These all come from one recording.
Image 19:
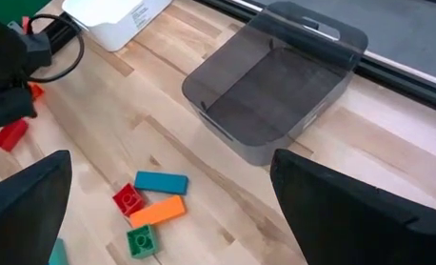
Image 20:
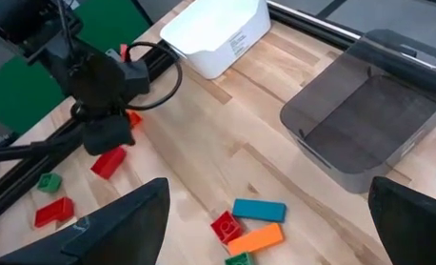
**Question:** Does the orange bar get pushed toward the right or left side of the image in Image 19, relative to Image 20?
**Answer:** left

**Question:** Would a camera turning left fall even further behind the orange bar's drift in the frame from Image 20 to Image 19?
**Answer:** no

